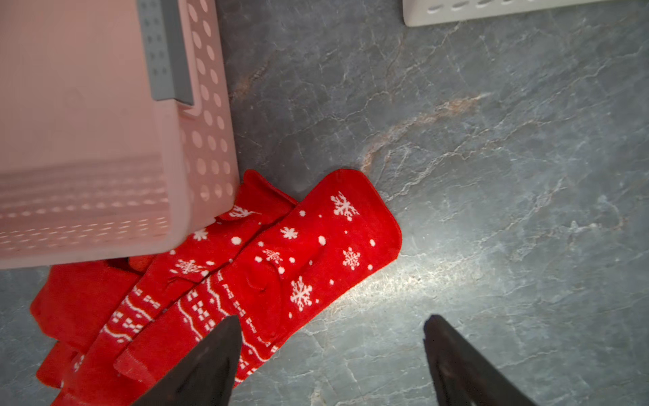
1. How should I move — left/right, up/down — so the gripper aims at the pink basket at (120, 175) (inches)? Number only. Use signs: + is right and down.
[-7.0, -0.7]
2. Along the gripper's forward direction, how far do the fingertips have left to the pink basket (inches)? Number only.
4.8
3. With respect to the gripper, is the red snowflake-patterned fabric sock at (179, 268) located on the left or on the right?
left
4. Along the approach direction, how far is the red snowflake-patterned fabric sock at (179, 268) past the fingertips (inches)? Number only.
2.9
